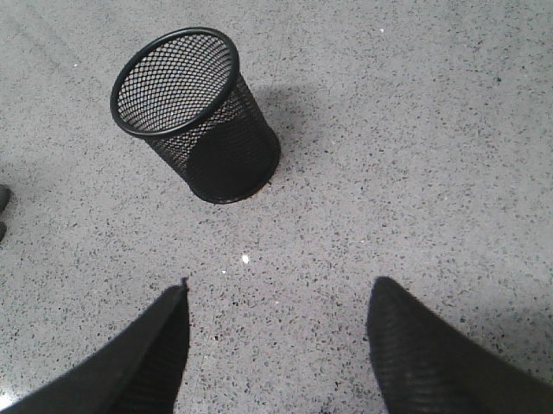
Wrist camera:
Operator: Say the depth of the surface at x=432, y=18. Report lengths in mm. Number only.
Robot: 357
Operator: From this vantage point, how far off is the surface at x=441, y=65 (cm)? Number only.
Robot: 33.0
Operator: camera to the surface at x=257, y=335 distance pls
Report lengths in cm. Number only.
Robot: 27.3
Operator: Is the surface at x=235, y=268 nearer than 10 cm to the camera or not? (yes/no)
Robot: No
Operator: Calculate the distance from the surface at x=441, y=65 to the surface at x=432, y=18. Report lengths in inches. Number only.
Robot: 2.1
